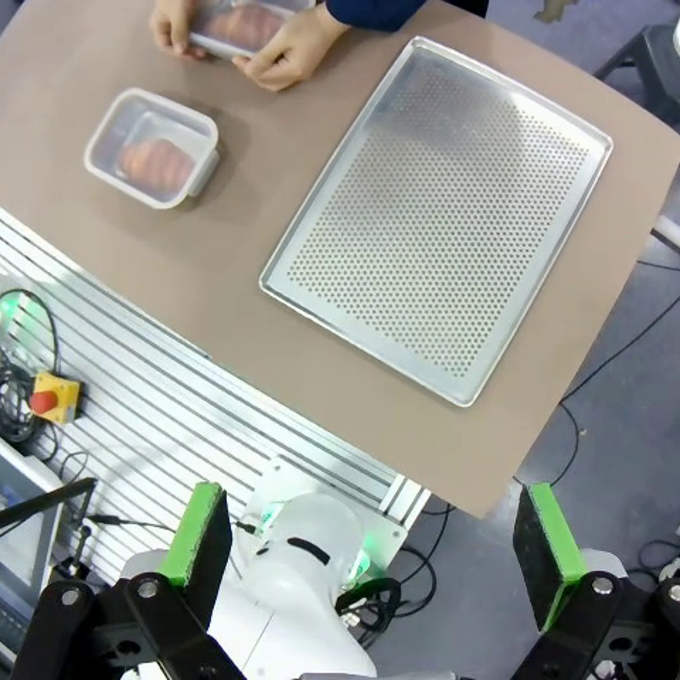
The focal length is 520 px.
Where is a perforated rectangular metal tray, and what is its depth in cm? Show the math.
Pixel: (437, 216)
Edge pixels: (333, 153), (544, 277)
Size in pixels = sqrt((544 - 333)**2 + (277 - 153)**2) = 245 px
Real size ~ 30.9 cm
Depth = focal length * real size / size in pixels = 520 * 30.9 / 245 = 65.6 cm
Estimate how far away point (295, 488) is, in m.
0.777
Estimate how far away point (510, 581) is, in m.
1.469
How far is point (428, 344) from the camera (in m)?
0.627
